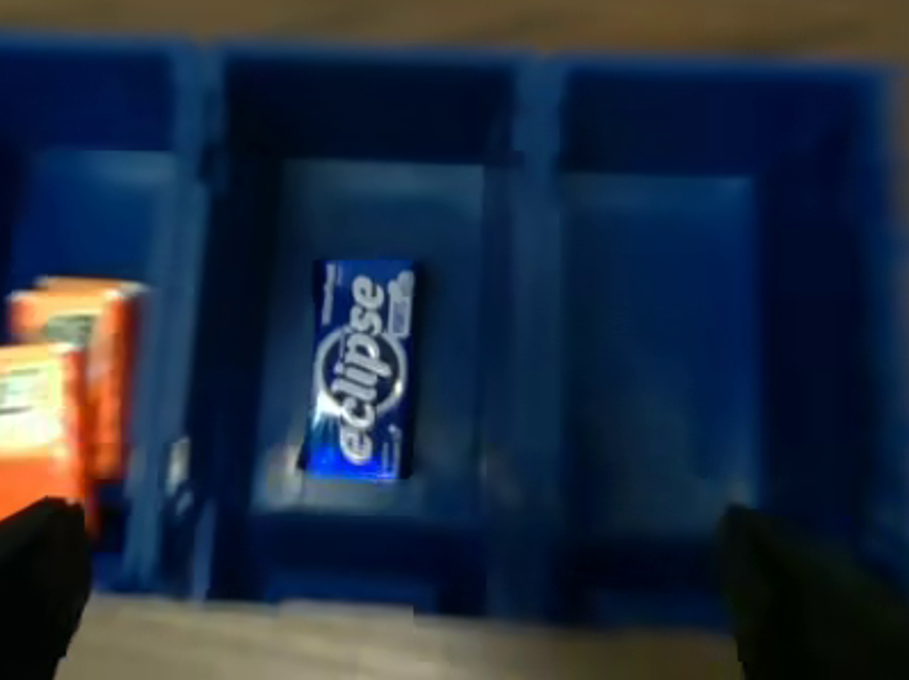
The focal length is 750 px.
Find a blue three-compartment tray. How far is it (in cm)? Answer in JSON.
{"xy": [633, 204], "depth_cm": 28.8}
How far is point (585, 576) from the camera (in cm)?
25.8
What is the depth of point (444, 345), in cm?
27.7
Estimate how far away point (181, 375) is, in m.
0.198
